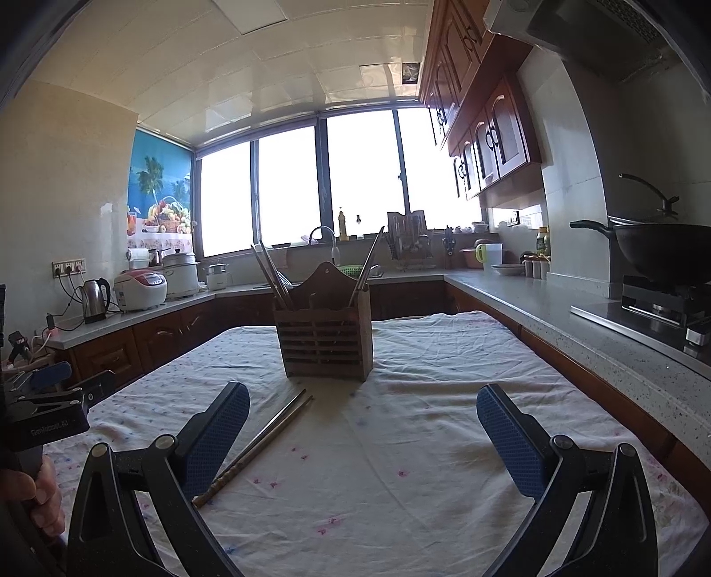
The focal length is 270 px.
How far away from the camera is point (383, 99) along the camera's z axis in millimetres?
1881

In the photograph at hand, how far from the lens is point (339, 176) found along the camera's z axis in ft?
6.968

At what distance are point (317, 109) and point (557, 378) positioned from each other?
2586 millimetres

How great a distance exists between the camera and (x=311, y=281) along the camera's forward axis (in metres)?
0.472

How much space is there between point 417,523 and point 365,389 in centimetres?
23.8

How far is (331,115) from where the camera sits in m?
1.986

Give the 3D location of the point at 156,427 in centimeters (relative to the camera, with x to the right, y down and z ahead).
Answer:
(-27.8, 16.7, 26.6)

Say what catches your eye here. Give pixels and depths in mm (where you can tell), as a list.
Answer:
- wok (662,246)
- wooden utensil holder (326,343): 417 mm

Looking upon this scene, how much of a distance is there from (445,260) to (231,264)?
172.3 cm

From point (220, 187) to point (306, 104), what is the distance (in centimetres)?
113.9

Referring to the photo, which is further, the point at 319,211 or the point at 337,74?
the point at 319,211

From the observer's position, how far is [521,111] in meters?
0.715

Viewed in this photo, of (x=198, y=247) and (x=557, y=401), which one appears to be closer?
(x=557, y=401)

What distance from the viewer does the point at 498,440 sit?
8.1cm

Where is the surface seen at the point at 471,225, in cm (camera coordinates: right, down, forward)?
(86.2, -62.0, 195.2)

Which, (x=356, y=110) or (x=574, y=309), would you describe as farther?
(x=356, y=110)

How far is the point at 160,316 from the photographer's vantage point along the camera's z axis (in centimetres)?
111.6

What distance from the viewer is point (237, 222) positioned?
227.4 cm
